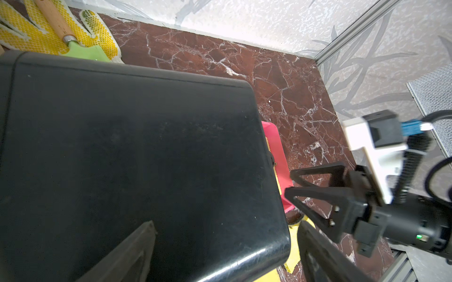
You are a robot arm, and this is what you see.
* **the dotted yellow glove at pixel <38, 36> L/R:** left
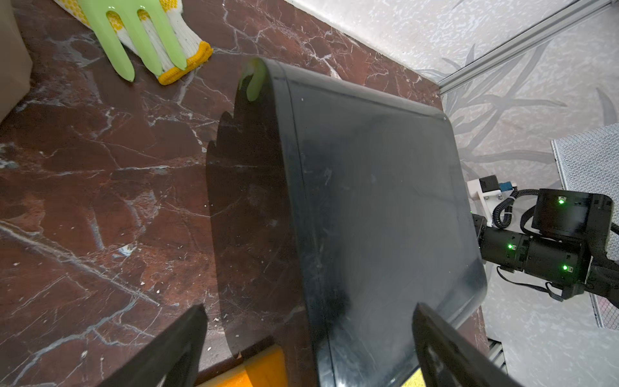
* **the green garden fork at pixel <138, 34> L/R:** left
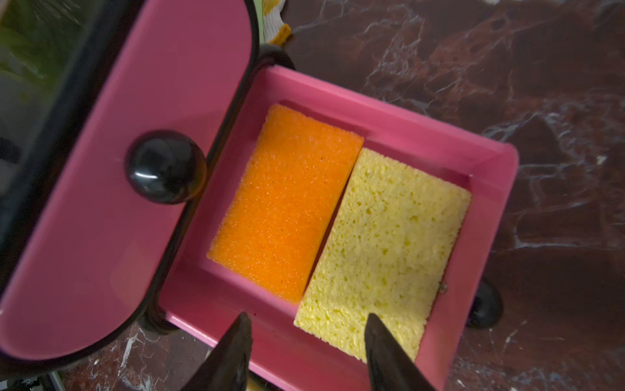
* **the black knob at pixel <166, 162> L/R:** left
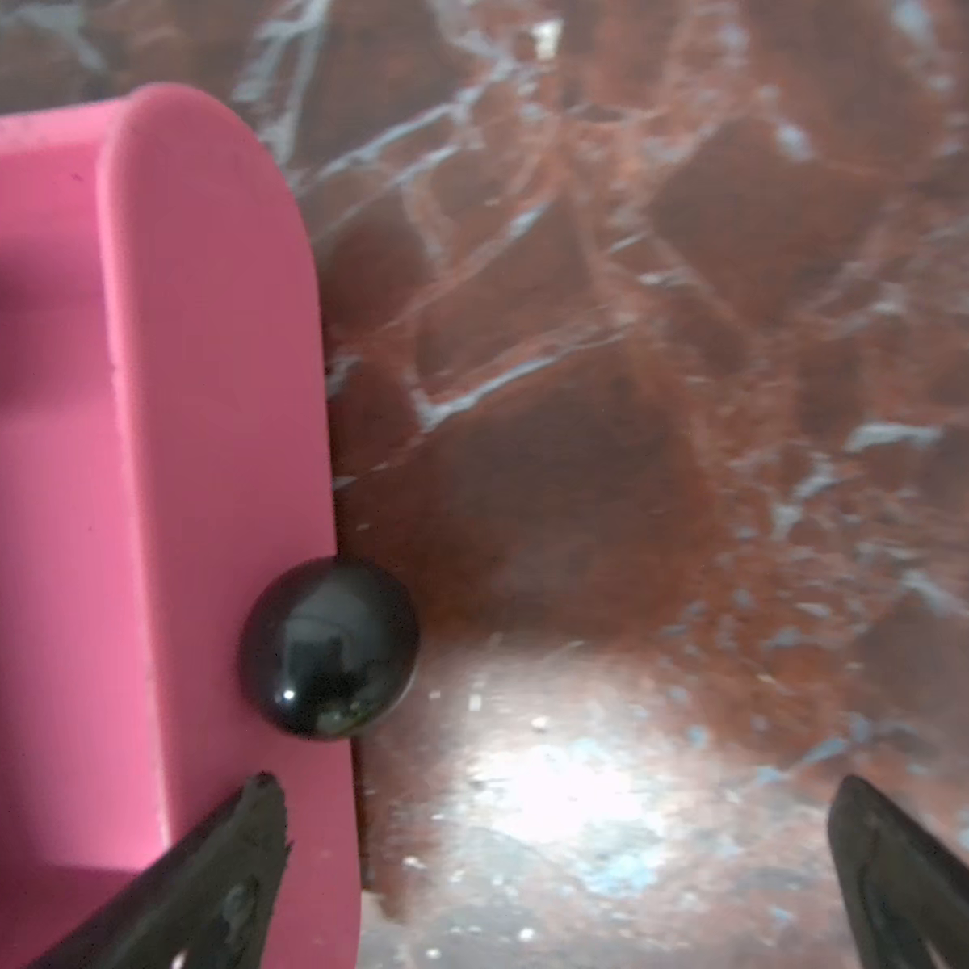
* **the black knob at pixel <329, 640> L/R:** left
